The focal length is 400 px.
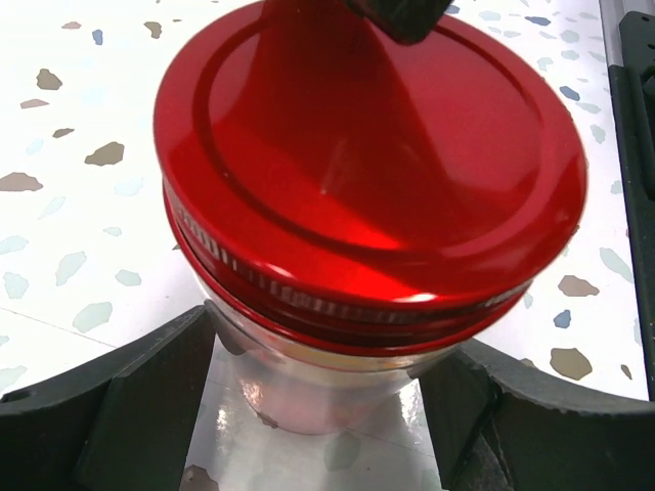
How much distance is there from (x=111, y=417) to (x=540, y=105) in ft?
0.30

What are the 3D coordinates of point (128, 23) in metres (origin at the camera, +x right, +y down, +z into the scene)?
(-0.134, -0.147, 0.257)

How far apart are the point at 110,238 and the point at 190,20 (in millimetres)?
173

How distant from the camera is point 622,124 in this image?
0.26m

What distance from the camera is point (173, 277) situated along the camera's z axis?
0.17 metres

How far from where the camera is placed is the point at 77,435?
0.06m

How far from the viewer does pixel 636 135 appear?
258mm

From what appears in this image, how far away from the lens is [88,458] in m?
0.07

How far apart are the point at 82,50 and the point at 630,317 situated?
13.26 inches

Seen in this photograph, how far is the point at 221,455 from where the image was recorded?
0.463 ft

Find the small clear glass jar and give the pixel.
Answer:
[307,394]

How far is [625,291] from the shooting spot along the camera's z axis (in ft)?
0.65

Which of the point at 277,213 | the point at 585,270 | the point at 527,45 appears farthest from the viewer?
the point at 527,45

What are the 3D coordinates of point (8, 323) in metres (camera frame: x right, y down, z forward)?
(-0.128, 0.029, 0.155)

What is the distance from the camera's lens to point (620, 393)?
0.17 metres

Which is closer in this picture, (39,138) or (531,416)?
(531,416)

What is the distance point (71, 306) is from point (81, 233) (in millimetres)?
35

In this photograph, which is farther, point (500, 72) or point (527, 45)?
point (527, 45)
